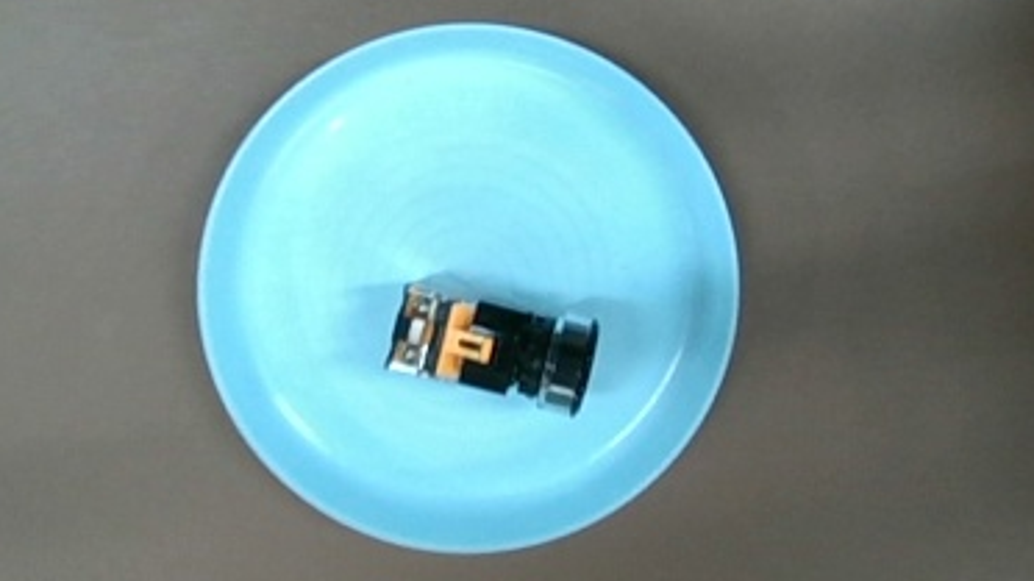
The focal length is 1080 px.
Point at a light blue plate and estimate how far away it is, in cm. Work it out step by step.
Location: (485, 157)
Endpoints: (198, 289), (737, 289)
Apparent size = 737 - 198 = 539 px
Actual size ≈ 18.7 cm
Distance from the camera = focal length × actual size / apparent size = 1080 × 18.7 / 539 = 37.5 cm
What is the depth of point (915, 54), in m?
0.38
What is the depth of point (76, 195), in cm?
37.9
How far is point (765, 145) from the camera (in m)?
0.38
